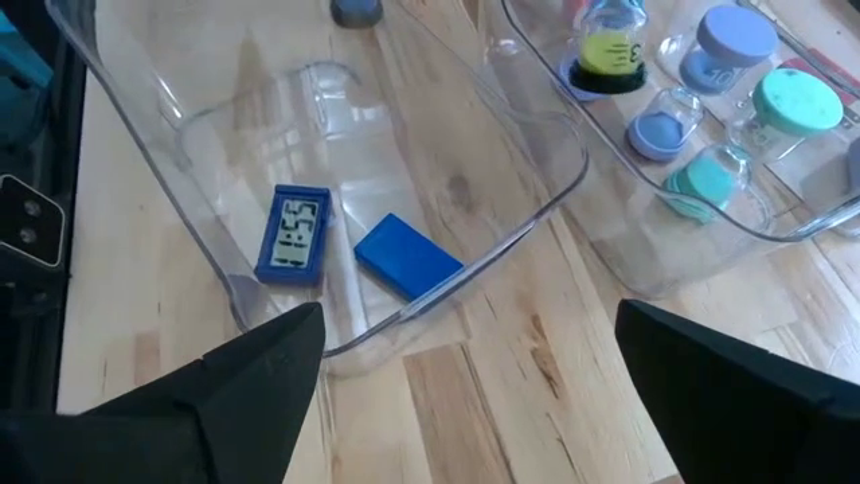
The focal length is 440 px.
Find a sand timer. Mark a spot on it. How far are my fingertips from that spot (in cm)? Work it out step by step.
Where the fingertips would meet: at (481, 317), depth ≈ 10.9 cm
Sand timer: at (608, 69), depth ≈ 25.3 cm
Forward = object depth − fingertip depth = 25.3 − 10.9 = 14.4 cm
Right of the fingertips ≈ 8.8 cm
Down from the fingertips ≈ -12.0 cm
Total distance = √(forward² + right² + down²) = √(14.4² + 8.8² + (-12.0)²) = 20.7 cm
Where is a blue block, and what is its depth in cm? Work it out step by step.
Position in the image: (398, 254)
Edges: (368, 232), (437, 283)
Size in the image = √((437 − 368)² + (283 − 232)²) = 86 px
Physical size ≈ 5.2 cm
Distance = focal length × physical size / size in the image = 440 × 5.2 / 86 = 26.6 cm
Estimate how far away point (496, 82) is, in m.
0.360
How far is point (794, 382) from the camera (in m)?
0.065
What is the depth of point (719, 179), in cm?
29.0
